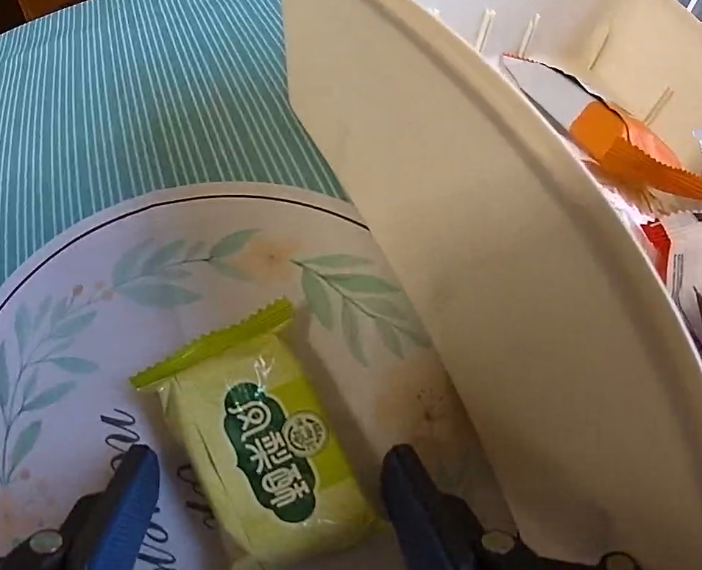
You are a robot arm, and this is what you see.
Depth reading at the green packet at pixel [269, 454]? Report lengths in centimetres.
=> About 11.0 centimeters from the camera.
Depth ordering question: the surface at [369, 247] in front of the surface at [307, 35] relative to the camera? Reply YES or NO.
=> NO.
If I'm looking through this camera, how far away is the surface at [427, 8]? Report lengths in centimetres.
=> 18.1 centimeters from the camera.
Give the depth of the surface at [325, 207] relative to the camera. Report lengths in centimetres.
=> Depth: 16.8 centimeters.
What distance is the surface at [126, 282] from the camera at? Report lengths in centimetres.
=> 14.2 centimeters, roughly.
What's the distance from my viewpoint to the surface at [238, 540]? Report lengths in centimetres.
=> 10.0 centimeters.
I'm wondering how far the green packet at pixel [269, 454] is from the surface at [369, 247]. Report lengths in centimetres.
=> Approximately 8.3 centimeters.
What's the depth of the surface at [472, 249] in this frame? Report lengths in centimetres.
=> Estimated at 10.4 centimeters.
